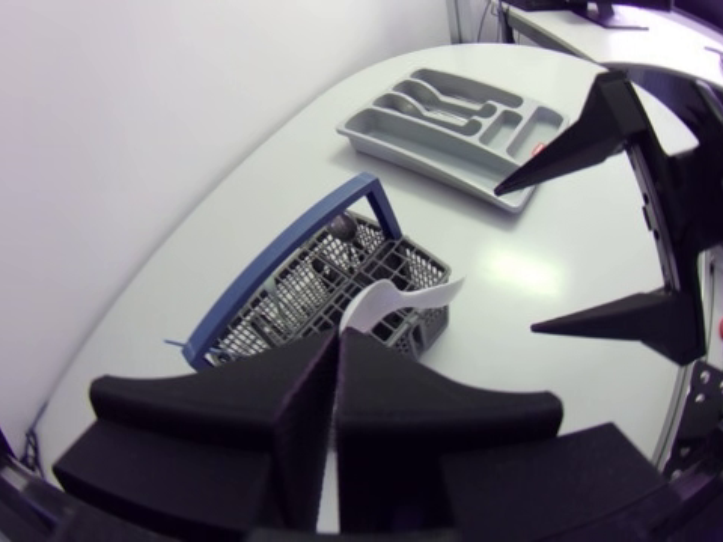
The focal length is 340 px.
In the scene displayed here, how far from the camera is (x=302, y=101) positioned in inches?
30.43

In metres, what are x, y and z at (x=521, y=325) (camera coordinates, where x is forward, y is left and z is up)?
(0.379, -0.194, -0.069)

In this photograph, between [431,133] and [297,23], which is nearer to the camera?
[431,133]

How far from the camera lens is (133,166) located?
1.688ft

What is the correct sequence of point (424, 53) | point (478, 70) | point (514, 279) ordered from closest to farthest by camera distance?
1. point (514, 279)
2. point (478, 70)
3. point (424, 53)

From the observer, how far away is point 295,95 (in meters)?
0.752

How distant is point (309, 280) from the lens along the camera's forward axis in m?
0.340

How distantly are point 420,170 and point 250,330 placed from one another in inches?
14.74

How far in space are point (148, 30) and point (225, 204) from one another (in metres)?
0.383

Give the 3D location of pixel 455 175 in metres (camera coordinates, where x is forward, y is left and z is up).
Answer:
(0.472, -0.138, 0.138)

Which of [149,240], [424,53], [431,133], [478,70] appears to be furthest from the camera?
[424,53]

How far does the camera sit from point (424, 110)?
606 mm

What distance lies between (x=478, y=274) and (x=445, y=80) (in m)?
0.470

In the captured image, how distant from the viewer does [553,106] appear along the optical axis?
1.910ft

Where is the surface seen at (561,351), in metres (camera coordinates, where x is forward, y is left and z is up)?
(0.347, -0.235, -0.099)

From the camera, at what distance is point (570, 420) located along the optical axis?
30.2 centimetres

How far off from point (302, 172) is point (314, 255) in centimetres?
33.0

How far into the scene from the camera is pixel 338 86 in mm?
802

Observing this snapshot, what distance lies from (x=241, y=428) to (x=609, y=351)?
0.434m

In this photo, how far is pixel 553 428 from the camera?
1.54 inches

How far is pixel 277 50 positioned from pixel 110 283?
62.8 cm

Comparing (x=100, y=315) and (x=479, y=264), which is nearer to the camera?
(x=479, y=264)

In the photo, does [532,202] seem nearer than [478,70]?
Yes
